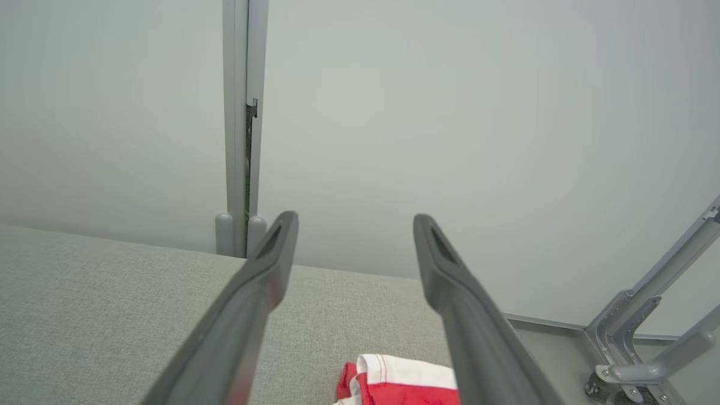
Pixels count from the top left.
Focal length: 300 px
Question: Depth-wise, which is further back, the spot at (399, 263) or the spot at (111, 18)?
Answer: the spot at (399, 263)

Question: Point to the garment, then give the depth in millimeters. Don't guess: give "skip" if it isn't shown.
Answer: (396, 396), 206 millimetres

